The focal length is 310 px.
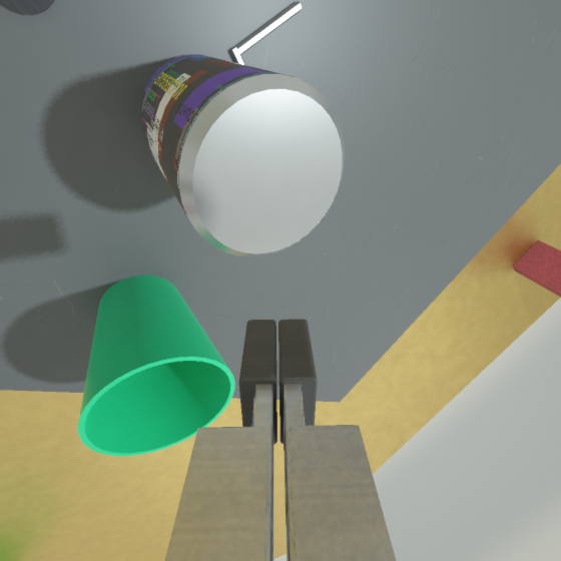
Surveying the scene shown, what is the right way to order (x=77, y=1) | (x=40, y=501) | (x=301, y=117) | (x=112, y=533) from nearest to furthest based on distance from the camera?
1. (x=301, y=117)
2. (x=77, y=1)
3. (x=40, y=501)
4. (x=112, y=533)

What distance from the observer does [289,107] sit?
11.2 cm

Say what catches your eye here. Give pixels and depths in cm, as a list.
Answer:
- hex key (263, 32): 18.6 cm
- can (243, 151): 11.4 cm
- cup (153, 395): 23.8 cm

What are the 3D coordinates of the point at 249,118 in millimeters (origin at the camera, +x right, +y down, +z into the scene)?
(-11, -56, 108)

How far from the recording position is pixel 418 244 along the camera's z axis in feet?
1.293

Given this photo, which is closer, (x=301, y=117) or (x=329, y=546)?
(x=329, y=546)

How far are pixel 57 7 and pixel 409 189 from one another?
303 mm

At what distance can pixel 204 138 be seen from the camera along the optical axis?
0.105m

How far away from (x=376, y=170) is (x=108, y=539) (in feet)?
8.801

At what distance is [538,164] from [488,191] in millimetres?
89

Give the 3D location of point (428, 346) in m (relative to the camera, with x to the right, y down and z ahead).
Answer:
(1.201, 0.533, 2.543)

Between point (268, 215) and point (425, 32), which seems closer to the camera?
point (268, 215)

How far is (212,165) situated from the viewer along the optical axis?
11.2 cm

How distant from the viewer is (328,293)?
36.7 centimetres

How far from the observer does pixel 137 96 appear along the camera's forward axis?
18.0 cm

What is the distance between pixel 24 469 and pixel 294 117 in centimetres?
179.5

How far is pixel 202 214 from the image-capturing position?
12.1cm

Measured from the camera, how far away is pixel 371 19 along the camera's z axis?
21.4 centimetres
